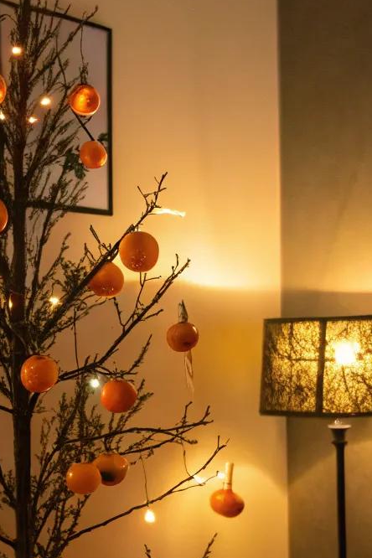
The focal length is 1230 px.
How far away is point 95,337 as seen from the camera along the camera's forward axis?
3234 millimetres

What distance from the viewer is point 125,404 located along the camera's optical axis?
2.43m

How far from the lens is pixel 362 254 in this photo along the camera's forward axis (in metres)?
3.60

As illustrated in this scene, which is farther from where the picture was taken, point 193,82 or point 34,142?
point 193,82

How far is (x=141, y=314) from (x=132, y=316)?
27cm

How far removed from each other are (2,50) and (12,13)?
11 centimetres

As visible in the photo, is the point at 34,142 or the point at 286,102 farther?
the point at 286,102

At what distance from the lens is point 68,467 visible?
2672 millimetres

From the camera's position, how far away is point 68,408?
9.27 feet

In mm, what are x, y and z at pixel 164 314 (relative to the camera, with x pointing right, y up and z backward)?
(-59, -99, -3409)

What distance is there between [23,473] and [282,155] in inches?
63.4

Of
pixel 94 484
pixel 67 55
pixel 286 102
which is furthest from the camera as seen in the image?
pixel 286 102

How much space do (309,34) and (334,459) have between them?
4.11ft

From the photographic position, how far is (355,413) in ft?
10.2

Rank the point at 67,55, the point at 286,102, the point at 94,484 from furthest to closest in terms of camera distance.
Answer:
the point at 286,102
the point at 67,55
the point at 94,484

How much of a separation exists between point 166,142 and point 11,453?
1.01m

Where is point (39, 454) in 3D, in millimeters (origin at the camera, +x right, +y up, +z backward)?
(-365, -437, -3035)

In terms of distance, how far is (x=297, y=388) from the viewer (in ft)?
10.5

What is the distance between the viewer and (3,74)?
2995mm

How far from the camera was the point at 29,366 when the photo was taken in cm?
233

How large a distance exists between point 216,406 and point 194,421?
0.09 meters

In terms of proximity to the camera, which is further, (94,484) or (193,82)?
(193,82)

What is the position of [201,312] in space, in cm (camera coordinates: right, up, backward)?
(4, -10, -352)
